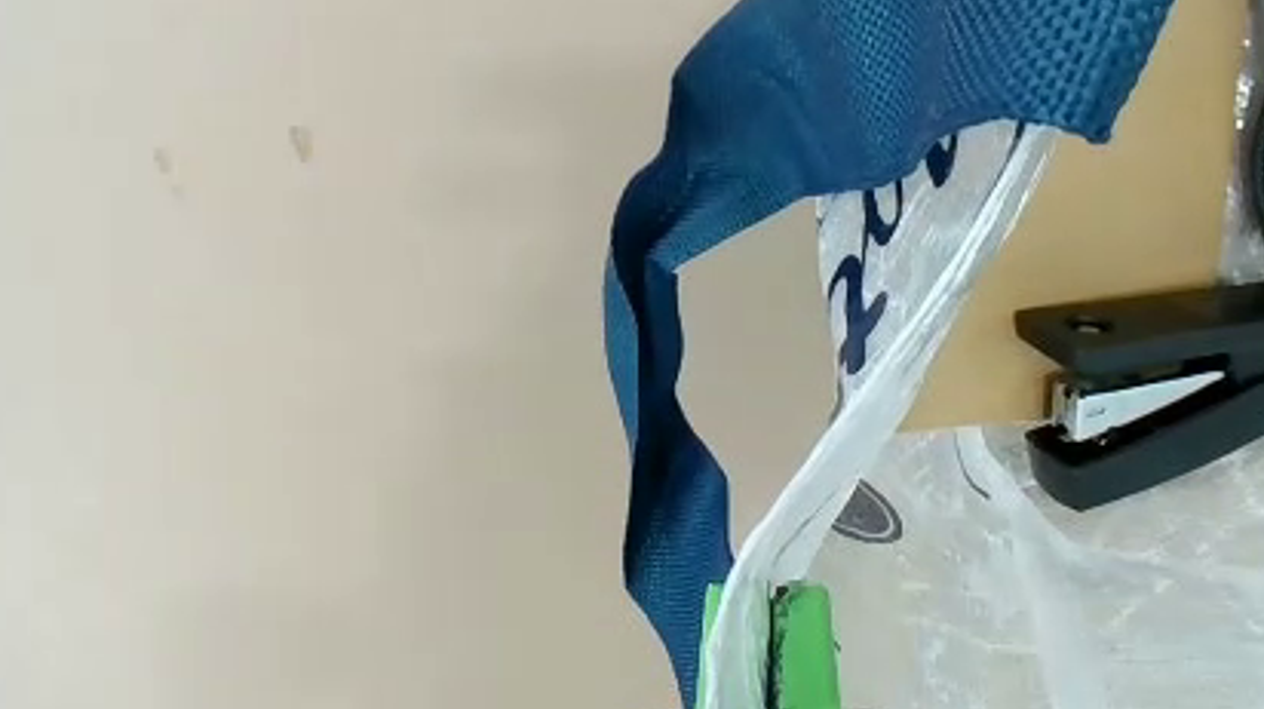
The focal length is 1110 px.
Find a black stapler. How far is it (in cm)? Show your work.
Position in the image: (1182, 375)
Edges: (1184, 294), (1202, 465)
Span in pixels = sqrt((1202 - 1184)^2 + (465 - 294)^2) = 172 px
Actual span ≈ 5.3 cm
Distance from the camera = focal length * actual span / span in pixels = 1110 * 5.3 / 172 = 34.2 cm
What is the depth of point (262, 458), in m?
0.381
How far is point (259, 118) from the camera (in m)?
0.352
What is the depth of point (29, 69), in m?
0.346
